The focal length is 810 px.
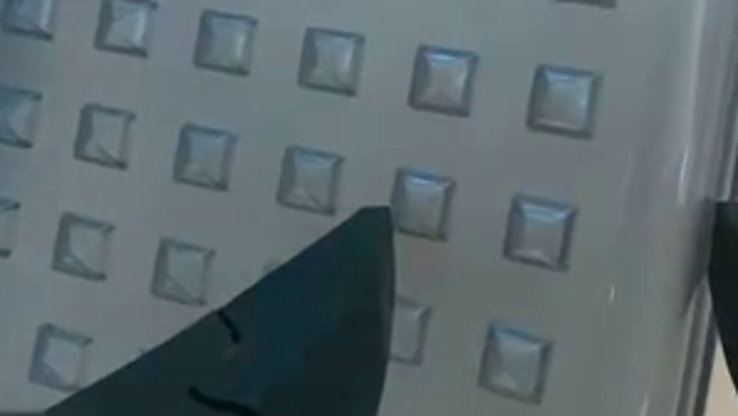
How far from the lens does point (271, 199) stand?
112 mm

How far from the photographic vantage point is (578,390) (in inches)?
3.87

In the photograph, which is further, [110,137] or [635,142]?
[110,137]

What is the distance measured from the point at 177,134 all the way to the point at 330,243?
3.6 cm

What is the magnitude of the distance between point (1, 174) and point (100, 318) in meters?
0.026

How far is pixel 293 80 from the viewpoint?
10.9 centimetres

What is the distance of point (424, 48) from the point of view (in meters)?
0.102

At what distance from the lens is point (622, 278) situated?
0.095m

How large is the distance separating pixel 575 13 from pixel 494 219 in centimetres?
2.8

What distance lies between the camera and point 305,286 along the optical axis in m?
0.081

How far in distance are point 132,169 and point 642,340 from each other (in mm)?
73

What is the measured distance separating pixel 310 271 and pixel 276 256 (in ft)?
0.093

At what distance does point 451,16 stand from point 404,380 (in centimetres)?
4.7

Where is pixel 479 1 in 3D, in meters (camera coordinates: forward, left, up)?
(0.099, -0.014, 0.026)

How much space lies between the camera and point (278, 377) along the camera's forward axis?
0.065 metres

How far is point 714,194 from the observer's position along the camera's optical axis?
9.6cm

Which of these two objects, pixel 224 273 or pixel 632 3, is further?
pixel 224 273

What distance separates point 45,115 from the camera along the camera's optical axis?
0.123 meters

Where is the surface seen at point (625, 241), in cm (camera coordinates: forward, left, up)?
(9.5, -3.1, -0.4)

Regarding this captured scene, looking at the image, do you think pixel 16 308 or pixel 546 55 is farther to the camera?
pixel 16 308

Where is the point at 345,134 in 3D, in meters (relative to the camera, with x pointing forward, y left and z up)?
(0.107, 0.003, 0.010)
